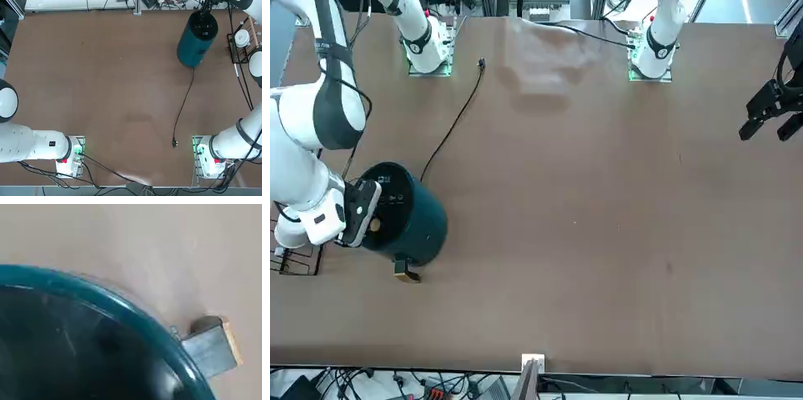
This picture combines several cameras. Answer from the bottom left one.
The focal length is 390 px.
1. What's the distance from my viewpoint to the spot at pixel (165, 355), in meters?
0.169 meters from the camera.
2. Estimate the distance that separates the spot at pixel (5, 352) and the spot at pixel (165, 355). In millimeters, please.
Just about 70 millimeters.
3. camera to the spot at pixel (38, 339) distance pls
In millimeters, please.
169 millimeters.
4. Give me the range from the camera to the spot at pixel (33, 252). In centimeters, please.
Close to 43.5 centimeters.
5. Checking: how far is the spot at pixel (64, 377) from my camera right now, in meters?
Around 0.169 meters.
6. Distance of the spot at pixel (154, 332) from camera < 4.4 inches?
No.
